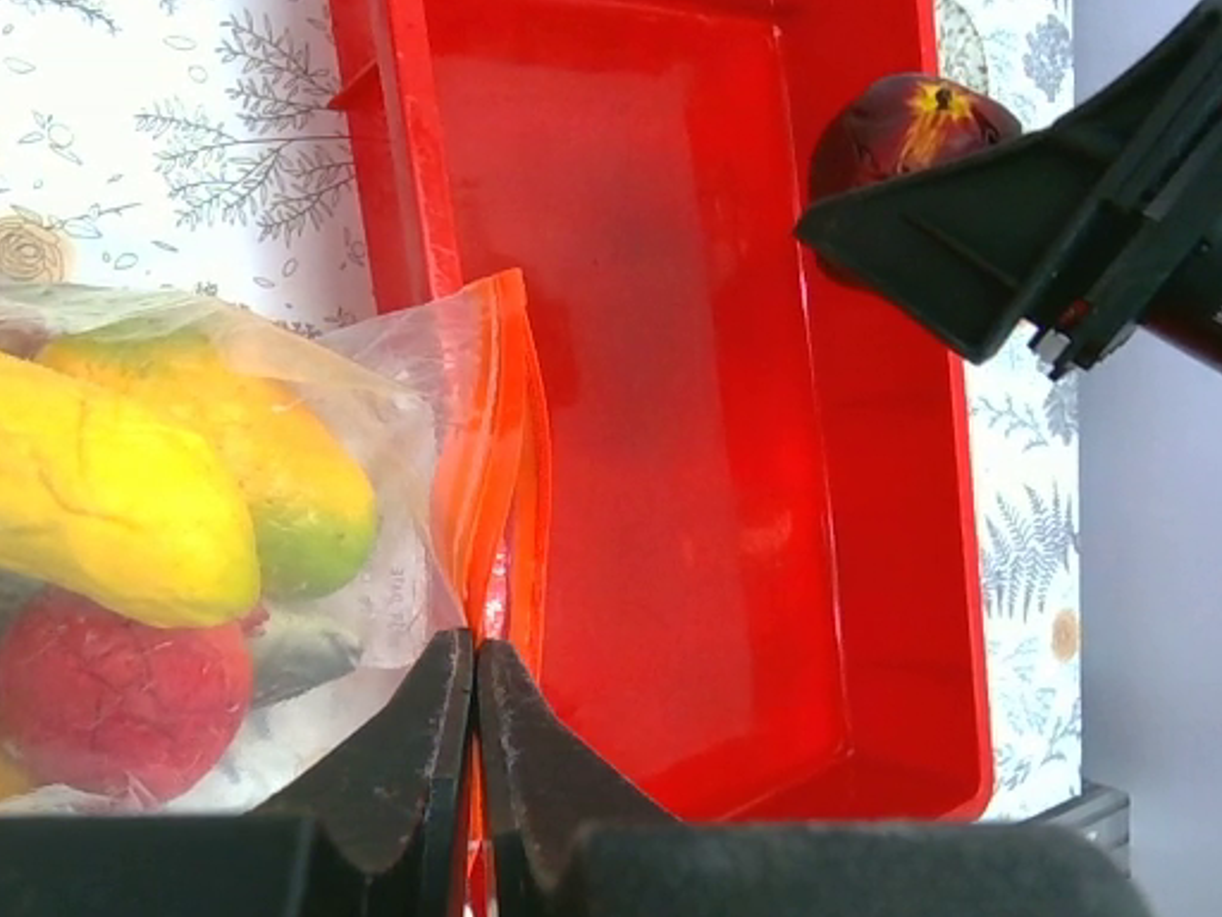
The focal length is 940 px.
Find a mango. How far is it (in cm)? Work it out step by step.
Pixel: (306, 488)
Edge pixels: (128, 339), (357, 570)
Size in the image = sqrt((357 - 128)**2 + (570 - 339)**2) = 325 px
Actual size ~ 9.0 cm
Distance = focal length * actual size / size in the image = 940 * 9.0 / 325 = 26.0 cm
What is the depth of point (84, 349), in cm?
25.1
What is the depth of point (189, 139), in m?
0.33
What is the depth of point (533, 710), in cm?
10.7
